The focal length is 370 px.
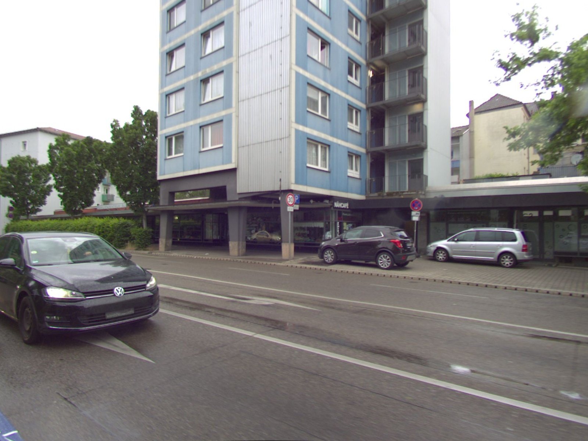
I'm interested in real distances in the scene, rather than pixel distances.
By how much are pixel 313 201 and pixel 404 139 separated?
7.72 m

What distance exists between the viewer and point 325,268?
15239 mm

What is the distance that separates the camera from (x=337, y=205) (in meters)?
20.4

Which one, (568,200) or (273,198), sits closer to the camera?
(568,200)

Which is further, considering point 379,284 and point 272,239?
point 272,239

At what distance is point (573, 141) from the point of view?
35.7ft

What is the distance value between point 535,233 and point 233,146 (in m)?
15.8

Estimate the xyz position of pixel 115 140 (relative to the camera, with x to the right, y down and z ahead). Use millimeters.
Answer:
(-12672, -5522, 25214)

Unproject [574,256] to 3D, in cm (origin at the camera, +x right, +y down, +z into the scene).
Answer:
(1293, 163, 1782)

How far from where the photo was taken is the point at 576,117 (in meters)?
11.6

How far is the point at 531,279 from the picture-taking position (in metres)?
12.7

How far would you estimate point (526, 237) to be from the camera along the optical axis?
52.4 ft

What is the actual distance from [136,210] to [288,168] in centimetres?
1464

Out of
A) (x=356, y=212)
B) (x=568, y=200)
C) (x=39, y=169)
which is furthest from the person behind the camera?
(x=39, y=169)

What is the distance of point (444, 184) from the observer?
2445 centimetres

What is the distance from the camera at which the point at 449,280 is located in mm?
12222

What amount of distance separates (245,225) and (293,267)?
469 cm

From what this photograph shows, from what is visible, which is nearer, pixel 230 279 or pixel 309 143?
pixel 230 279

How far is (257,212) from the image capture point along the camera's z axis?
78.1ft

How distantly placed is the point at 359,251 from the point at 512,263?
22.0 ft

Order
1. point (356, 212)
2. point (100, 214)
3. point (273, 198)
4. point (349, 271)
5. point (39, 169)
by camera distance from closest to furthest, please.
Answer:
point (349, 271) < point (273, 198) < point (356, 212) < point (100, 214) < point (39, 169)

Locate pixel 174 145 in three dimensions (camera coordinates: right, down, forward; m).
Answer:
(-7.70, -4.67, 23.16)

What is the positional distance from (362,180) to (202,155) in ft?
32.3
